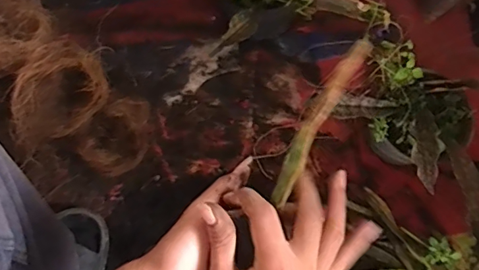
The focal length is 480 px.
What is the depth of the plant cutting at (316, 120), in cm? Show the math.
Opposite edges: (365, 38), (272, 202)
Real span ≈ 13.3 cm
Span in pixels = √((365 - 272)² + (202 - 38)²) = 189 px
Distance from the camera = focal length · real span / span in pixels = 480 · 13.3 / 189 = 33.8 cm
